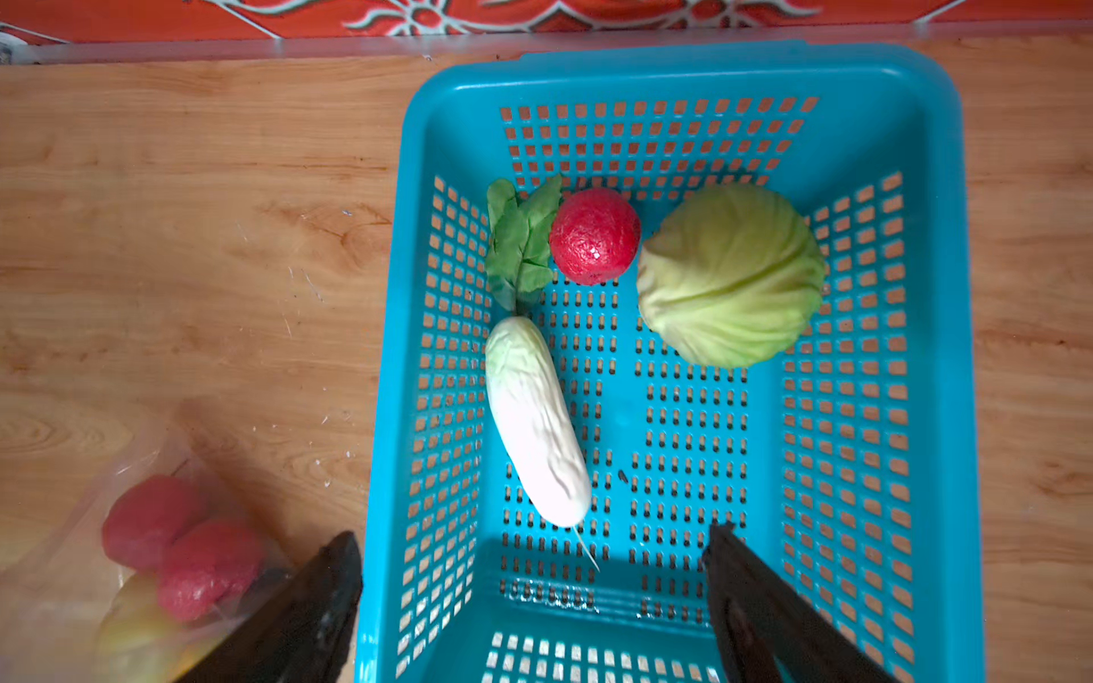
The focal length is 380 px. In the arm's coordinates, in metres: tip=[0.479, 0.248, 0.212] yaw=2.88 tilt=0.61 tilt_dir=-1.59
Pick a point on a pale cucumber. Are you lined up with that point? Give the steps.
Pale cucumber: at (535, 420)
Where the gripper would land if lowered vertically: (569, 446)
Offset right in the image ≈ -0.021 m
Offset up in the image ≈ 0.015 m
Image right, in the arm's axes = (cos(yaw), sin(yaw)) = (cos(2.88), sin(2.88)) = (-0.966, 0.259)
Image up, in the arm's axes = (-sin(yaw), cos(yaw)) = (-0.259, -0.966)
Move = offset right * image right + offset up * image up = -0.021 * (-0.966, 0.259) + 0.015 * (-0.259, -0.966) = (0.016, -0.020) m
Goal = tip + move = (0.479, 0.248) + (0.016, -0.020) = (0.495, 0.228) m
Distance to move = sqrt(0.016^2 + (-0.020)^2) = 0.026 m
Lined up (within 0.02 m)? 0.026 >= 0.02, so no
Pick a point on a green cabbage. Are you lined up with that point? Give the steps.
Green cabbage: at (730, 275)
Where the gripper would land if lowered vertically: (569, 446)
Offset right in the image ≈ 0.086 m
Offset up in the image ≈ 0.087 m
Image right, in the arm's axes = (cos(yaw), sin(yaw)) = (cos(2.88), sin(2.88)) = (-0.966, 0.259)
Image up, in the arm's axes = (-sin(yaw), cos(yaw)) = (-0.259, -0.966)
Move = offset right * image right + offset up * image up = 0.086 * (-0.966, 0.259) + 0.087 * (-0.259, -0.966) = (-0.106, -0.062) m
Goal = tip + move = (0.479, 0.248) + (-0.106, -0.062) = (0.373, 0.186) m
Distance to move = sqrt((-0.106)^2 + (-0.062)^2) = 0.123 m
Lined up (within 0.02 m)? 0.123 >= 0.02, so no
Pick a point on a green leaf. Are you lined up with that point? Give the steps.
Green leaf: at (520, 242)
Where the gripper would land if lowered vertically: (569, 446)
Offset right in the image ≈ -0.032 m
Offset up in the image ≈ 0.127 m
Image right, in the arm's axes = (cos(yaw), sin(yaw)) = (cos(2.88), sin(2.88)) = (-0.966, 0.259)
Image up, in the arm's axes = (-sin(yaw), cos(yaw)) = (-0.259, -0.966)
Move = offset right * image right + offset up * image up = -0.032 * (-0.966, 0.259) + 0.127 * (-0.259, -0.966) = (-0.002, -0.131) m
Goal = tip + move = (0.479, 0.248) + (-0.002, -0.131) = (0.477, 0.117) m
Distance to move = sqrt((-0.002)^2 + (-0.131)^2) = 0.131 m
Lined up (within 0.02 m)? 0.131 >= 0.02, so no
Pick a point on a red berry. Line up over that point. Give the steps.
Red berry: at (594, 237)
Where the gripper would land if lowered vertically: (569, 446)
Offset right in the image ≈ 0.018 m
Offset up in the image ≈ 0.121 m
Image right, in the arm's axes = (cos(yaw), sin(yaw)) = (cos(2.88), sin(2.88)) = (-0.966, 0.259)
Image up, in the arm's axes = (-sin(yaw), cos(yaw)) = (-0.259, -0.966)
Move = offset right * image right + offset up * image up = 0.018 * (-0.966, 0.259) + 0.121 * (-0.259, -0.966) = (-0.049, -0.112) m
Goal = tip + move = (0.479, 0.248) + (-0.049, -0.112) = (0.430, 0.136) m
Distance to move = sqrt((-0.049)^2 + (-0.112)^2) = 0.122 m
Lined up before the move (within 0.02 m)? 0.122 >= 0.02, so no
